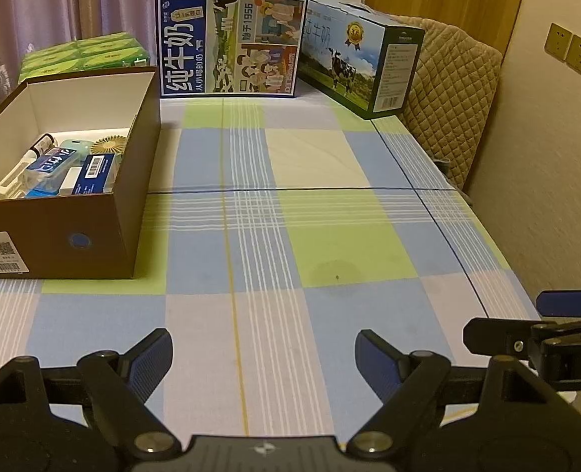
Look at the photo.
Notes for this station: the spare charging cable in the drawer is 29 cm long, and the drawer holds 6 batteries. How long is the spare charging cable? The spare charging cable is 29 cm long.
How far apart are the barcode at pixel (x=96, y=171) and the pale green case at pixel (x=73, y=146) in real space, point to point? 5.5 inches
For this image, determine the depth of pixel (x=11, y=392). 2.6 inches
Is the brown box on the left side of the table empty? No, it isn't.
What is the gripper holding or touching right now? The gripper isn't holding or touching anything.
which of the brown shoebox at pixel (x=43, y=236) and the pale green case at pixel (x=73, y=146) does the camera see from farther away the pale green case
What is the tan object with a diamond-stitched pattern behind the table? It is the quilted back of a chair.
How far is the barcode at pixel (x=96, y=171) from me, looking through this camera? 15.3 inches
